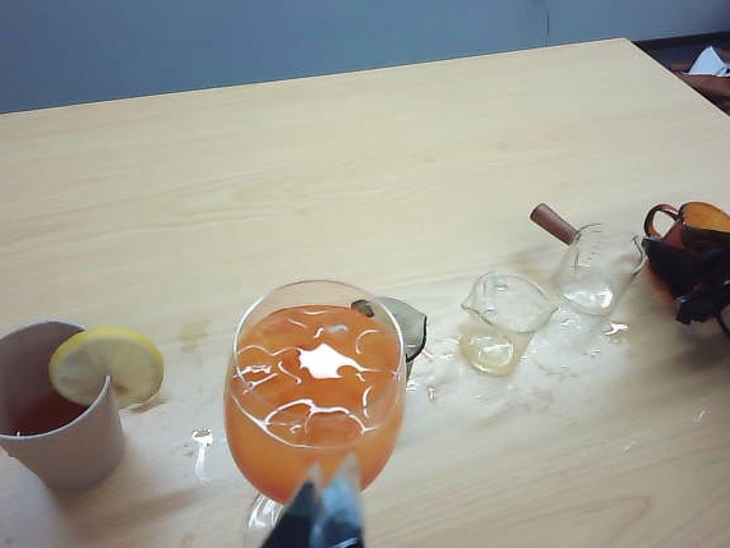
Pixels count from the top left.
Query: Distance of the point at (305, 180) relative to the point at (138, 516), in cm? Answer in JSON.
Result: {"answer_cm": 34.4}
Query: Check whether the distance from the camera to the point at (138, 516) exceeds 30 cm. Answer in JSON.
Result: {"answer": true}
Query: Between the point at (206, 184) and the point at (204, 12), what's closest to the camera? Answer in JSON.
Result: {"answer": "point at (206, 184)"}
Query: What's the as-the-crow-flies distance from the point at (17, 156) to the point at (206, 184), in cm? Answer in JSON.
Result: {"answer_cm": 18.4}
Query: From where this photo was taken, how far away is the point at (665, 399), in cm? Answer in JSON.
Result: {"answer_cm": 45.6}
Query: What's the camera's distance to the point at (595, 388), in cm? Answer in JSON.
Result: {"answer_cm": 45.6}
